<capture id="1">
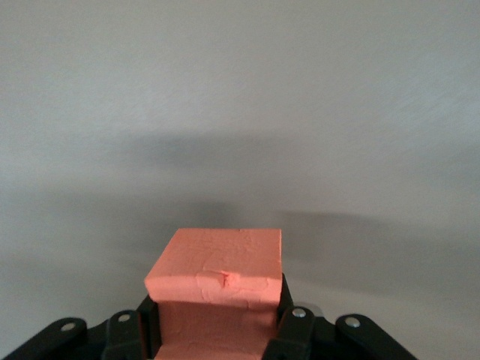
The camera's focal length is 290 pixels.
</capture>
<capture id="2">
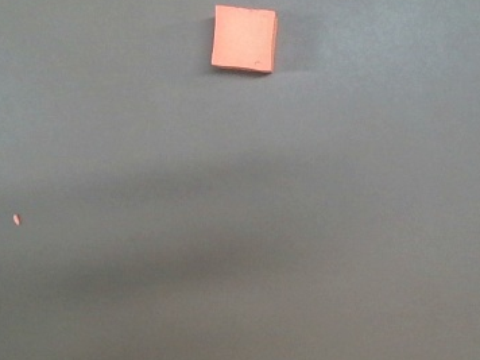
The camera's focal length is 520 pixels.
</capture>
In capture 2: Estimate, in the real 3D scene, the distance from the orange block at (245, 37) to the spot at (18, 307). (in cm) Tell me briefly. Best guess: 44.9 cm.
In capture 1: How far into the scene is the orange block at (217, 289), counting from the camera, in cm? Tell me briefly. Approximately 12.8 cm.
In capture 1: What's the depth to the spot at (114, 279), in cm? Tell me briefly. Roughly 33.2 cm.
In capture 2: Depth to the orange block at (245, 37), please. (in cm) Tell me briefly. 55.1 cm, roughly.
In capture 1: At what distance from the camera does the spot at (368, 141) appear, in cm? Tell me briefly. Estimated at 23.9 cm.
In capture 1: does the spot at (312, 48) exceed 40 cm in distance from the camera no
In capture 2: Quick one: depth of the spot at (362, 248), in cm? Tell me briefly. Approximately 62.4 cm.
